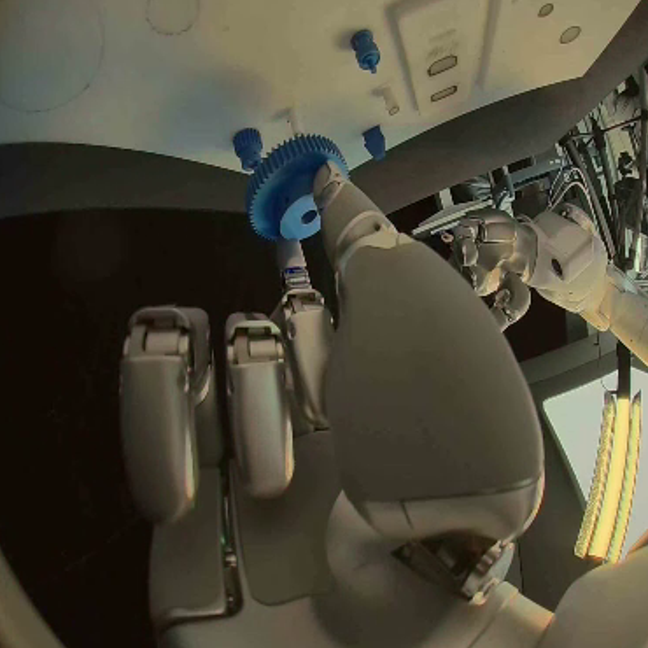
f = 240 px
Question: Depth to the spot at (279,135), please. In cm, please.
Answer: 16.7

Question: Depth to the spot at (466,49), please. In cm, please.
Answer: 9.6

Question: Depth to the spot at (384,125), please. In cm, please.
Answer: 19.3

Question: Depth to the spot at (443,74), please. In cm, please.
Answer: 12.1

